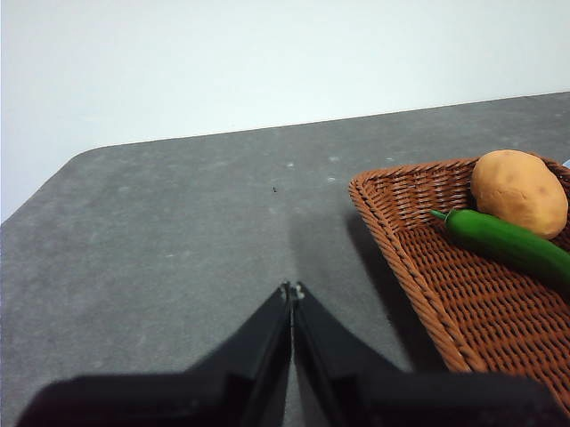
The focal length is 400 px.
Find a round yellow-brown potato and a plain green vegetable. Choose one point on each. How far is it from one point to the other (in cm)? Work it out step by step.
Round yellow-brown potato: at (515, 189), depth ~ 33.2 cm
Plain green vegetable: at (482, 233), depth ~ 33.2 cm
Difference across the image ~ 4.5 cm
Depth difference = 33.2 - 33.2 = 0.0 cm
Total distance = sqrt(difference across the image**2 + depth difference**2) = sqrt(4.5**2 + 0.0**2) = 4.5 cm
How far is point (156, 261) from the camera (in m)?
0.404
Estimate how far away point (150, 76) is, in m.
0.709
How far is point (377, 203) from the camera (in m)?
0.382
